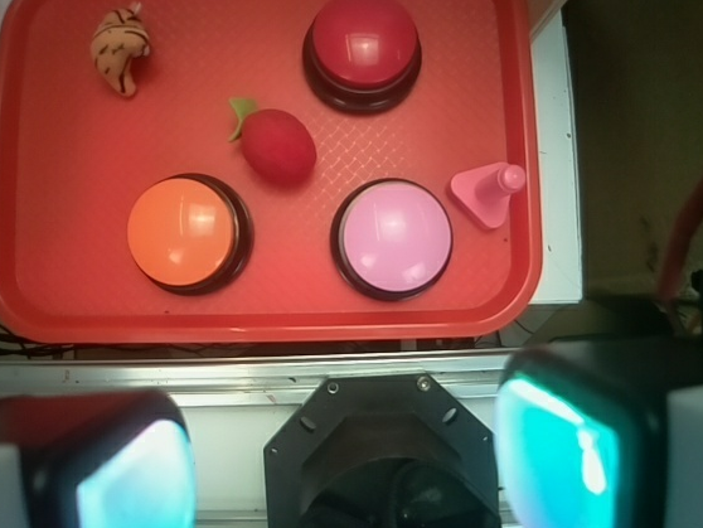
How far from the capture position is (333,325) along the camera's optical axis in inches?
11.44

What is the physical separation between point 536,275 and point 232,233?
213mm

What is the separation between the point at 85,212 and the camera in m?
0.299

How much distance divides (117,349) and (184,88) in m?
0.202

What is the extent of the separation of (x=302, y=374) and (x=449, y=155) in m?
0.192

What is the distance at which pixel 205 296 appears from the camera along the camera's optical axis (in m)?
0.297

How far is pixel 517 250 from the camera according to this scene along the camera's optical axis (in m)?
0.304

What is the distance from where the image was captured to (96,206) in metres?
0.299

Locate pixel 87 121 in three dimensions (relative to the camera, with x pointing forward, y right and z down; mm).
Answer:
(303, -201, -109)

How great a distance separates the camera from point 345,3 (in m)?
0.282

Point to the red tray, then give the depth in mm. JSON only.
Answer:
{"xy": [64, 298], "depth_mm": 296}

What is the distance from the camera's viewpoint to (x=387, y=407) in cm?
27.4

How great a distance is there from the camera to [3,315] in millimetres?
286

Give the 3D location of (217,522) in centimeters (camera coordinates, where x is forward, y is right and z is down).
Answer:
(29.3, -9.9, 19.0)
